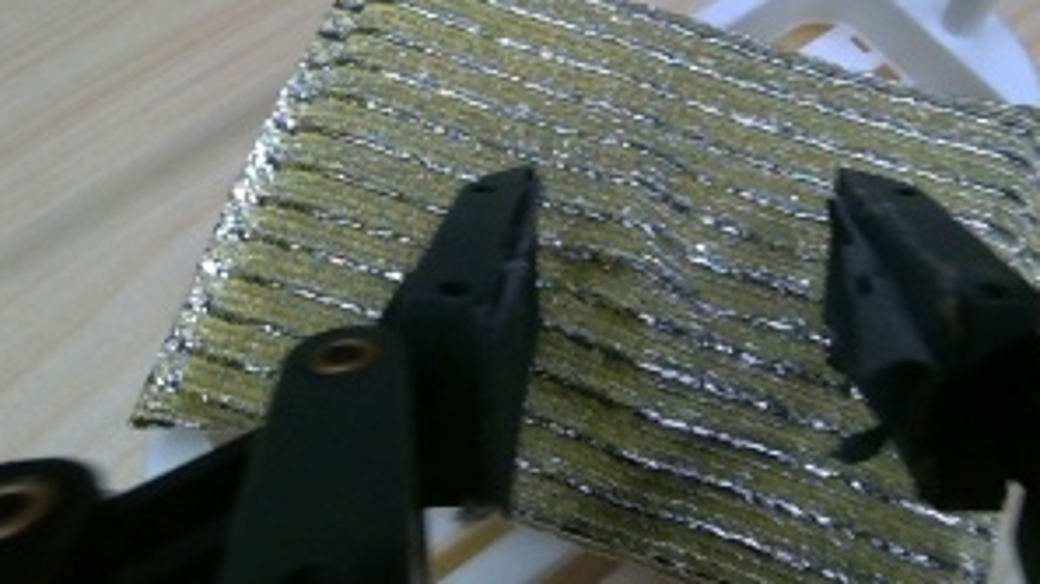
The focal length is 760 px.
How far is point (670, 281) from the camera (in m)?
0.115
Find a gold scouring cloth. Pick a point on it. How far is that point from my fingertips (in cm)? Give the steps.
Where the fingertips would meet: at (684, 243), depth ≈ 11.4 cm
Gold scouring cloth: at (481, 68), depth ≈ 13.1 cm
Ahead = object depth - fingertip depth = 13.1 - 11.4 = 1.7 cm
Right of the fingertips ≈ -3.3 cm
Down from the fingertips ≈ -2.9 cm
Straight-line distance = √(ahead² + right² + down²) = √(1.7² + (-3.3)² + (-2.9)²) = 4.7 cm
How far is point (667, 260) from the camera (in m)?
0.117
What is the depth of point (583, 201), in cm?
12.0
